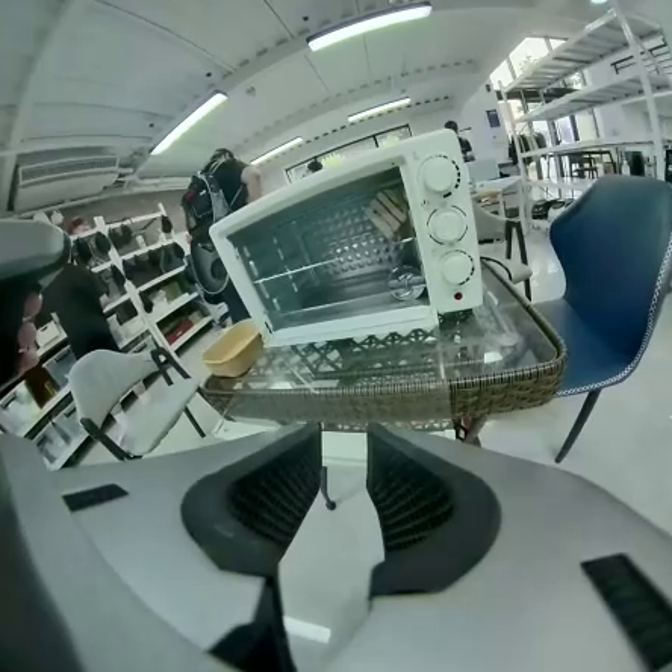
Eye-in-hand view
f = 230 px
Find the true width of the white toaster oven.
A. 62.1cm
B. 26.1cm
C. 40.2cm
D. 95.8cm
B

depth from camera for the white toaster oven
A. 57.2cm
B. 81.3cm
A

